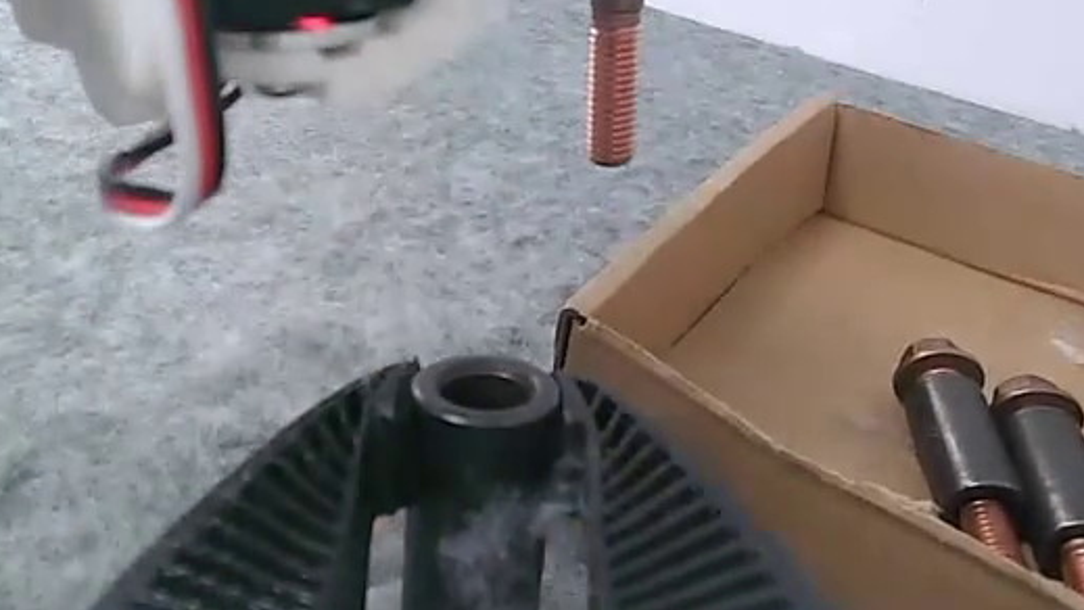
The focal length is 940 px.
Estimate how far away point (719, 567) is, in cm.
8.7
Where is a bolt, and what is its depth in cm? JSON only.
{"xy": [968, 468], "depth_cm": 19.3}
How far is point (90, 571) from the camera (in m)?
0.183
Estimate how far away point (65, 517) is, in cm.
19.3
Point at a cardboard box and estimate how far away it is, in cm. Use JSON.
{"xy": [861, 232], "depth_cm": 29.3}
